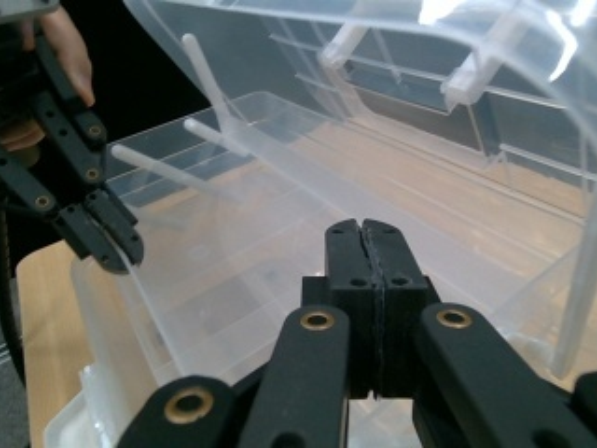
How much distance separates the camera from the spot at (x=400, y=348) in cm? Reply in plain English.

Seen from the camera, the spot at (x=400, y=348) lies at a depth of 7.8 cm.

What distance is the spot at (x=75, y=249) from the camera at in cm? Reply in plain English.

The depth of the spot at (x=75, y=249) is 20.1 cm.

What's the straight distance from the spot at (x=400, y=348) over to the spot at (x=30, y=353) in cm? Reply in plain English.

The direct distance between the spot at (x=400, y=348) and the spot at (x=30, y=353) works out to 43.2 cm.

